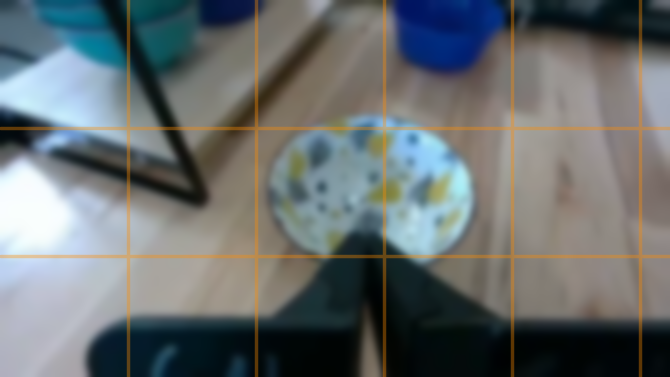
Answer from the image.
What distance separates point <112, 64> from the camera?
0.259 m

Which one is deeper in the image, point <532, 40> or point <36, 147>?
Point <532, 40>

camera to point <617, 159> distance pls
0.288 m

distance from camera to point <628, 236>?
0.239 m

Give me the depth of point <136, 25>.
0.234 m

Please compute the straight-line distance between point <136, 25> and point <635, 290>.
0.375 m

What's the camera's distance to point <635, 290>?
0.213 m

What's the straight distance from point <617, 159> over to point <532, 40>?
0.212 m

